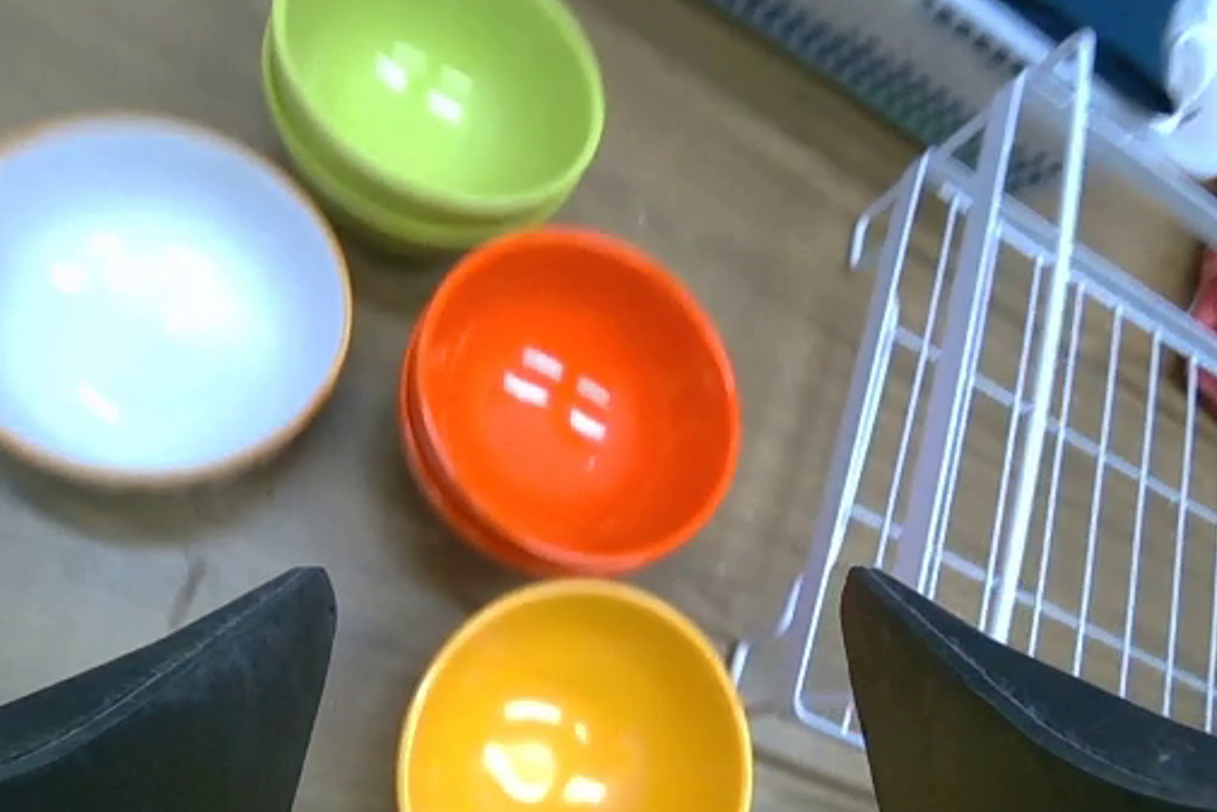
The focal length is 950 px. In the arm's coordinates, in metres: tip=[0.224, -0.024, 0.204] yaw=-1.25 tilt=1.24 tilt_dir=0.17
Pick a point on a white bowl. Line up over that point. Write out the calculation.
White bowl: pixel (128, 295)
Going straight down, the gripper lands at: (415, 686)
Gap right in the picture ≈ -0.091 m
Gap up in the picture ≈ 0.116 m
Picture right, in the arm's axes = (cos(yaw), sin(yaw)) = (cos(-1.25), sin(-1.25)) = (0.315, -0.949)
Picture up, in the arm's axes = (-sin(yaw), cos(yaw)) = (0.949, 0.315)
Move = gap right * picture right + gap up * picture up = -0.091 * (0.315, -0.949) + 0.116 * (0.949, 0.315) = (0.081, 0.123) m
New position = tip + move = (0.224, -0.024) + (0.081, 0.123) = (0.305, 0.099) m
Distance to move = sqrt(0.081^2 + 0.123^2) = 0.147 m
Already lined up (within 0.02 m)? 0.147 >= 0.02, so no
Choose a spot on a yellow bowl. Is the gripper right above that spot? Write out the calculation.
Yellow bowl: pixel (574, 772)
Going straight down, the gripper lands at: (415, 686)
Gap right in the picture ≈ 0.061 m
Gap up in the picture ≈ -0.021 m
Picture right, in the arm's axes = (cos(yaw), sin(yaw)) = (cos(-1.25), sin(-1.25)) = (0.315, -0.949)
Picture up, in the arm's axes = (-sin(yaw), cos(yaw)) = (0.949, 0.315)
Move = gap right * picture right + gap up * picture up = 0.061 * (0.315, -0.949) + (-0.021) * (0.949, 0.315) = (-0.001, -0.065) m
New position = tip + move = (0.224, -0.024) + (-0.001, -0.065) = (0.223, -0.089) m
Distance to move = sqrt((-0.001)^2 + (-0.065)^2) = 0.065 m
Lined up (within 0.02 m)? 0.065 >= 0.02, so no
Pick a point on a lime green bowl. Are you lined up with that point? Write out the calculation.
Lime green bowl: pixel (434, 66)
Going straight down, the gripper lands at: (415, 686)
Gap right in the picture ≈ -0.007 m (measured in the arm's xy plane; from this camera angle, the point appears right of the landing spot)
Gap up in the picture ≈ 0.220 m
Picture right, in the arm's axes = (cos(yaw), sin(yaw)) = (cos(-1.25), sin(-1.25)) = (0.315, -0.949)
Picture up, in the arm's axes = (-sin(yaw), cos(yaw)) = (0.949, 0.315)
Move = gap right * picture right + gap up * picture up = -0.007 * (0.315, -0.949) + 0.220 * (0.949, 0.315) = (0.207, 0.076) m
New position = tip + move = (0.224, -0.024) + (0.207, 0.076) = (0.431, 0.052) m
Distance to move = sqrt(0.207^2 + 0.076^2) = 0.221 m
Lined up (within 0.02 m)? 0.221 >= 0.02, so no
